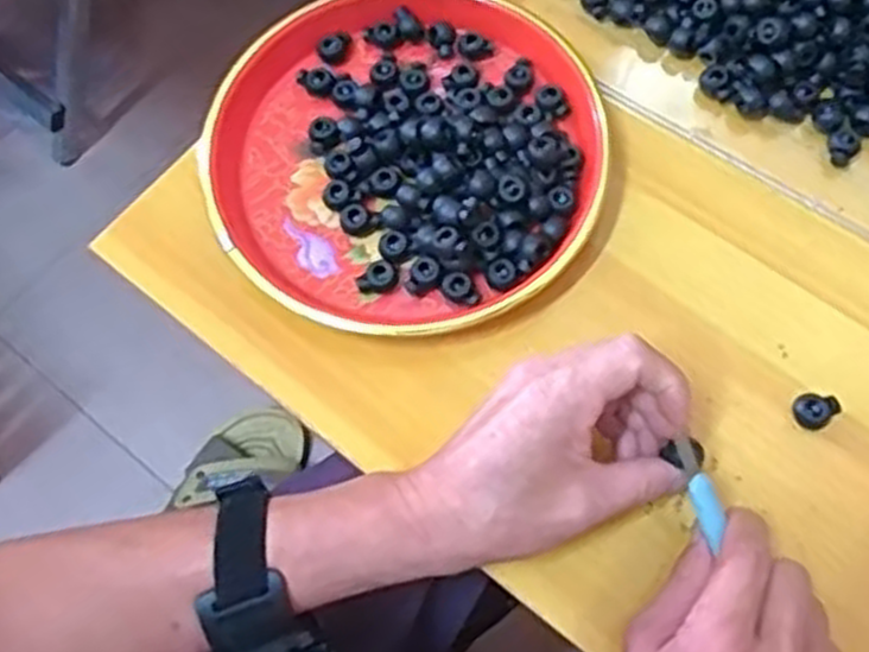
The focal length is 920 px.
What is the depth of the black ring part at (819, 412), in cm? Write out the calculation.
Endpoints: (791, 409), (841, 409)
True span ≈ 2.6 cm
Apparent span = 841 − 791 = 50 px
Distance from the camera = focal length × true span / apparent span = 920 × 2.6 / 50 = 47.8 cm
